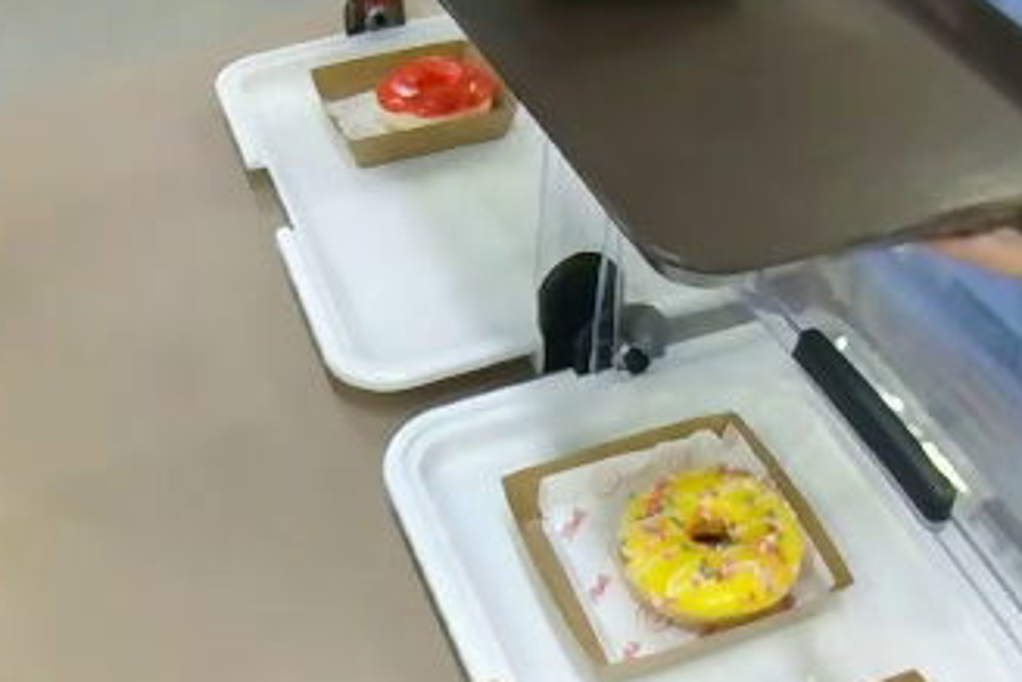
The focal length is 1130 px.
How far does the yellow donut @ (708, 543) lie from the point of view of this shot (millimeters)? 556 millimeters, roughly.
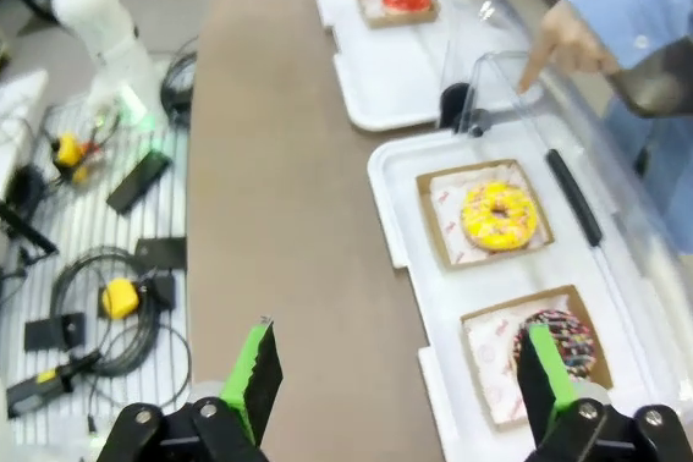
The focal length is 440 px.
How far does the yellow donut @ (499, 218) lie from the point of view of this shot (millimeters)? 541 millimeters, roughly.
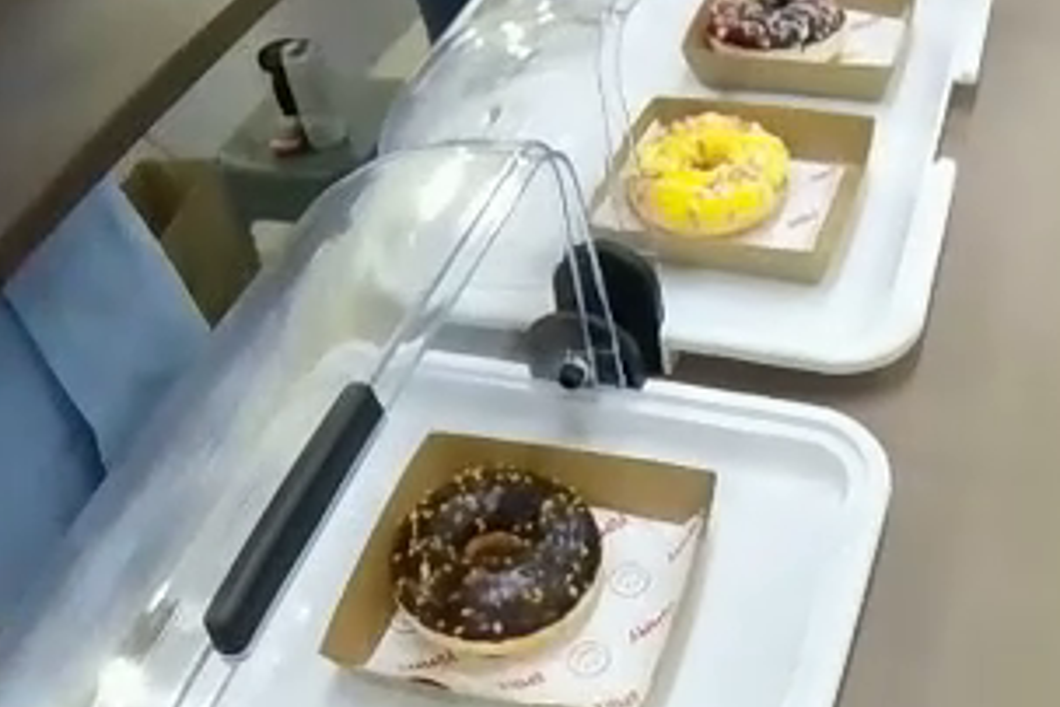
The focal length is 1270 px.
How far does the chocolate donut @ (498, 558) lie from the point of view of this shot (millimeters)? 541 millimeters, roughly.
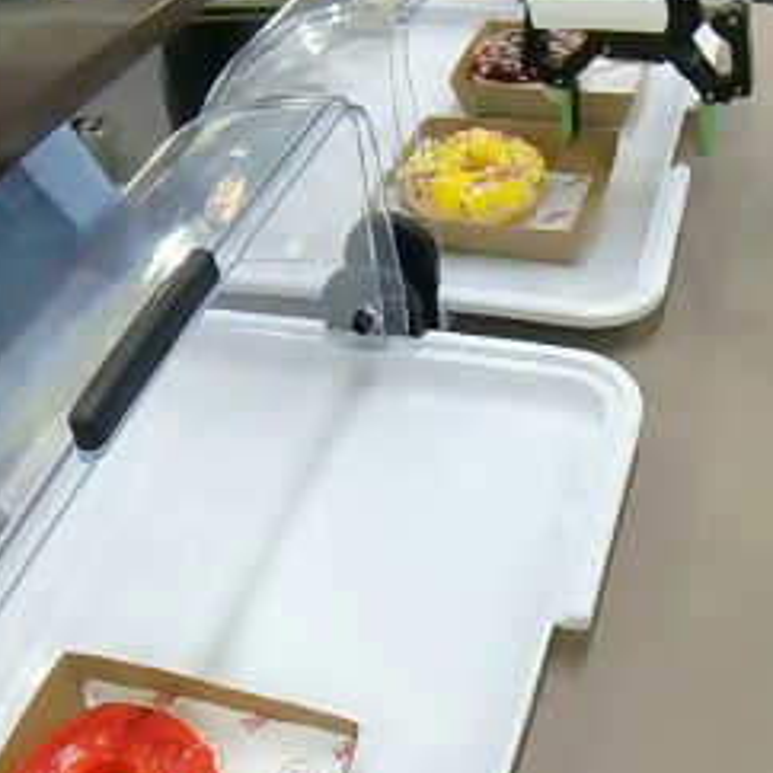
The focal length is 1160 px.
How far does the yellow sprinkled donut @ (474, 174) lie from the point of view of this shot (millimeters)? 728 millimeters, roughly.
